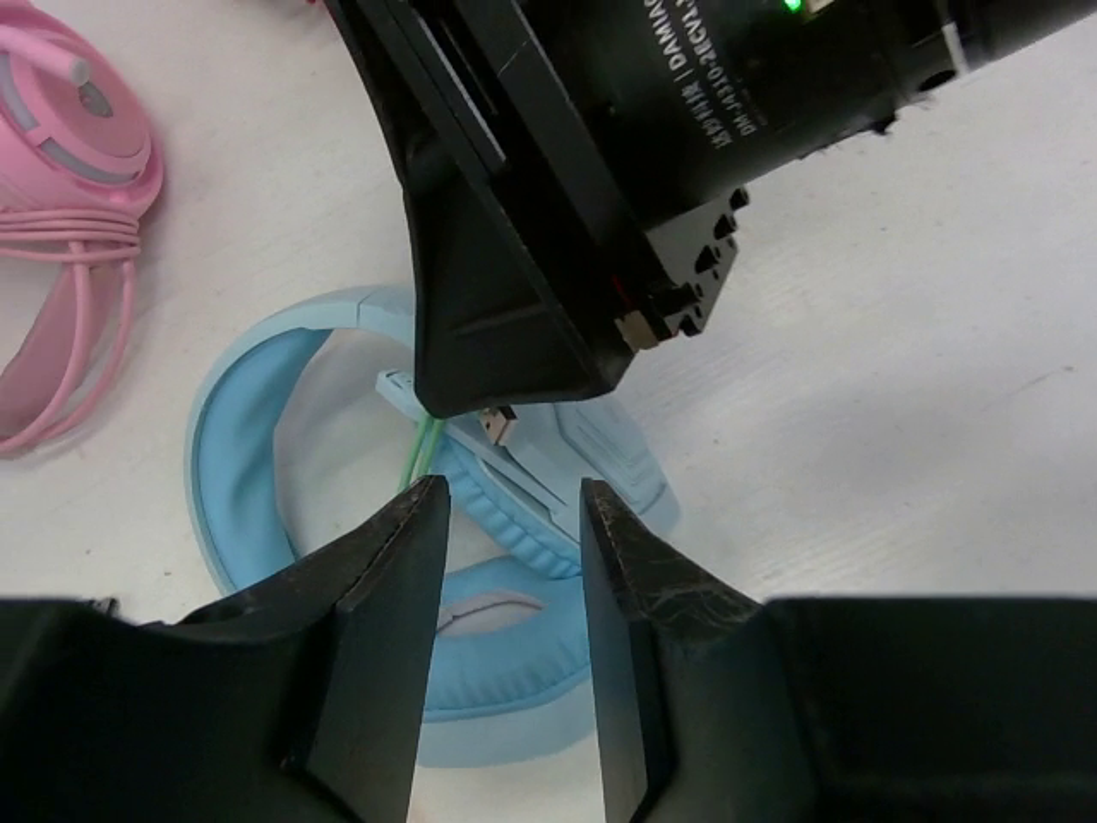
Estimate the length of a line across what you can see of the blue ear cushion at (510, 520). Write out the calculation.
Physical size ≈ 6.7 cm
Endpoints: (435, 455), (574, 576)
Size in the image = √((574 - 435)² + (576 - 455)²) = 184 px
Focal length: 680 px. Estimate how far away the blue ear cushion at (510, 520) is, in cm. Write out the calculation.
Distance from the camera = focal length × physical size / size in the image = 680 × 6.7 / 184 = 24.8 cm
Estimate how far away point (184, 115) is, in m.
0.362
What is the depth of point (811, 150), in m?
0.128
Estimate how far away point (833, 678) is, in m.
0.032
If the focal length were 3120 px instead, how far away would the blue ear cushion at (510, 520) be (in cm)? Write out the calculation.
Distance from the camera = focal length × physical size / size in the image = 3120 × 6.7 / 184 = 113.6 cm
